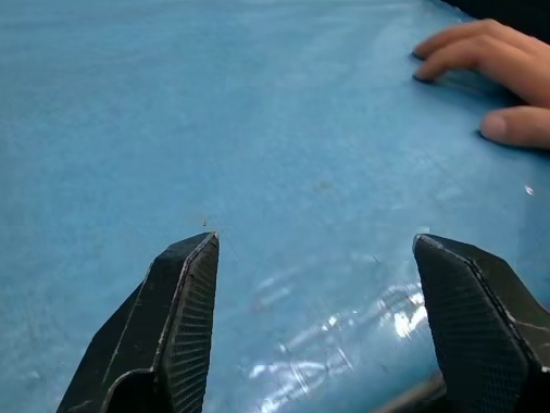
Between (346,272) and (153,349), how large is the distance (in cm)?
12.4

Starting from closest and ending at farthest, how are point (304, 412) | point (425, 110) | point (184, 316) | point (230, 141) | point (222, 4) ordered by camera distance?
point (184, 316) → point (304, 412) → point (230, 141) → point (425, 110) → point (222, 4)

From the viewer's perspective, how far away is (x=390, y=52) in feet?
1.058

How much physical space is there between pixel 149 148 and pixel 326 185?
0.088 meters

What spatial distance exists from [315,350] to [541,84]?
23.3cm

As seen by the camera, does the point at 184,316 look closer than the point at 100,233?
Yes

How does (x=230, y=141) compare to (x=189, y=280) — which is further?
(x=230, y=141)

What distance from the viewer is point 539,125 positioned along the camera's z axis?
0.256 m

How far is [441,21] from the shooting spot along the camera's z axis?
387 mm

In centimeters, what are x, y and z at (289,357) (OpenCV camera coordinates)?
(0.5, 5.2, 14.8)

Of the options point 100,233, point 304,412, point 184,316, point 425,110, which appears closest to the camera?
point 184,316

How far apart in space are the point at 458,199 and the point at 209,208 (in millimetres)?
126

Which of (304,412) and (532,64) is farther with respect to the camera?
(532,64)

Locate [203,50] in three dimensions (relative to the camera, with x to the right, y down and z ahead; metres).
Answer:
(-0.047, -0.103, 0.282)

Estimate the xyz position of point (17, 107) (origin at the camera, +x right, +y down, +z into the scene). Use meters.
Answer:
(-0.131, -0.051, 0.214)

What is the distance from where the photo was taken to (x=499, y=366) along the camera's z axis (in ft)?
0.215

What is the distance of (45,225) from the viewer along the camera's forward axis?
0.547 ft

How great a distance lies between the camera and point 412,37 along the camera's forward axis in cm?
35.1

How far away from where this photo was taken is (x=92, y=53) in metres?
0.260

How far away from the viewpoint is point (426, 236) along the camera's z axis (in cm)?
10.3

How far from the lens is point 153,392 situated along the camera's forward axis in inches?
2.35

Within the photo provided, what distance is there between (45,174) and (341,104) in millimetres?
168

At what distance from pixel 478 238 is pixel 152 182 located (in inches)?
6.05
